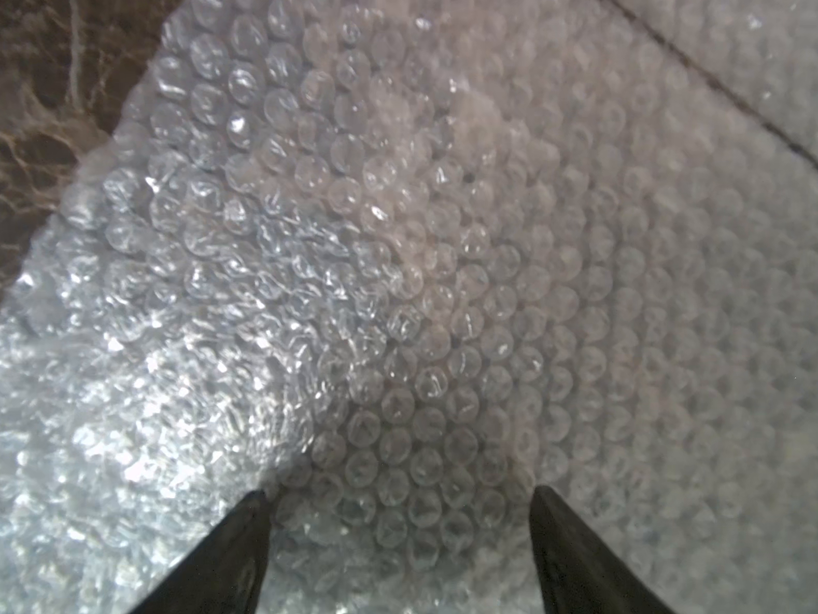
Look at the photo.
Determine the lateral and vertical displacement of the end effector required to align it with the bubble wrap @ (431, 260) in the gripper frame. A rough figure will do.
Right: 1 cm, up: 5 cm
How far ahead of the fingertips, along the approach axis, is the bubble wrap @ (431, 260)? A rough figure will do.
3 cm
